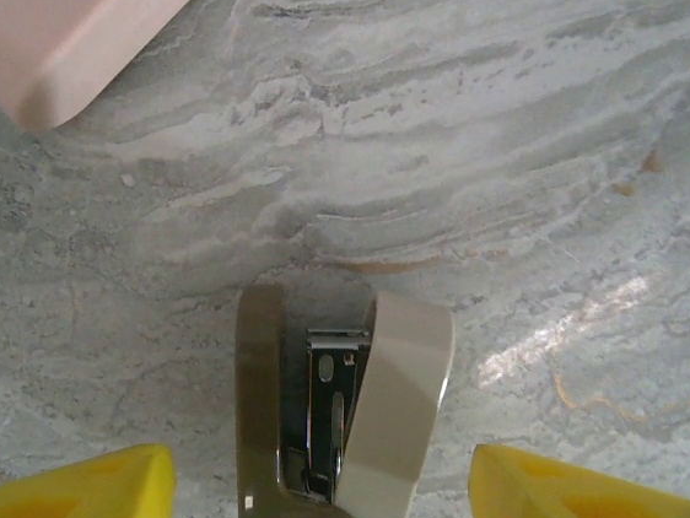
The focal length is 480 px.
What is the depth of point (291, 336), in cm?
11.3
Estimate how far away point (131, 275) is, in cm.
11.1
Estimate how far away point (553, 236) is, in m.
0.108
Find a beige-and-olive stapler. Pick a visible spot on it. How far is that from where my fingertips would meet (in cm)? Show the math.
Where the fingertips would meet: pixel (322, 471), depth ≈ 9.3 cm
Beige-and-olive stapler: pixel (327, 486), depth ≈ 9.5 cm
Forward = object depth − fingertip depth = 9.5 − 9.3 = 0.2 cm
Right of the fingertips ≈ 0.1 cm
Down from the fingertips ≈ 0.4 cm
Total distance = √(forward² + right² + down²) = √(0.2² + 0.1² + 0.4²) = 0.5 cm
